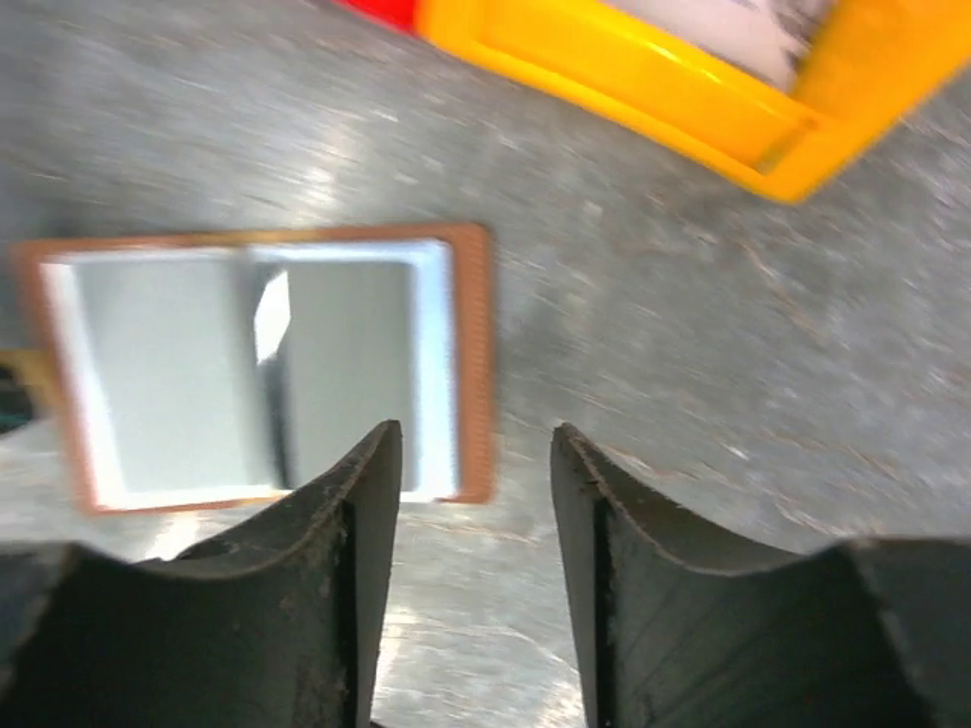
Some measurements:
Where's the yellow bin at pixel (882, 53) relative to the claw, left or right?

Relative to the end effector, the yellow bin at pixel (882, 53) falls on the right.

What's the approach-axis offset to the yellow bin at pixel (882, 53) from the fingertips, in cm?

Projected onto the approach axis, the distance from the fingertips to the yellow bin at pixel (882, 53) comes to 6.7 centimetres.

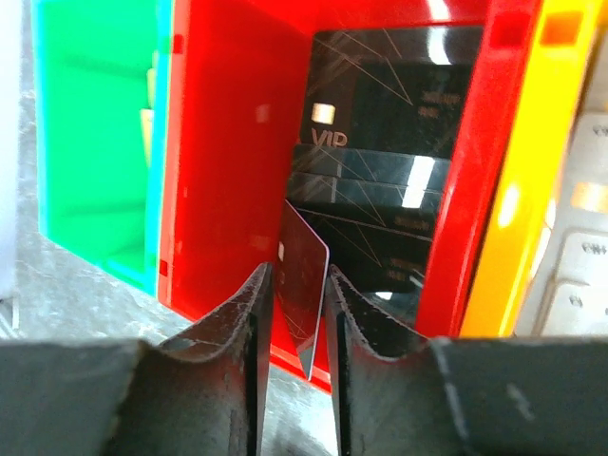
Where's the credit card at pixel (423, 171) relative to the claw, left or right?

Relative to the end effector, the credit card at pixel (423, 171) falls on the right.

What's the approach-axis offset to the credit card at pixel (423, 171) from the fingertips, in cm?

Projected onto the approach axis, the distance from the fingertips to the credit card at pixel (423, 171) comes to 3.8 centimetres.

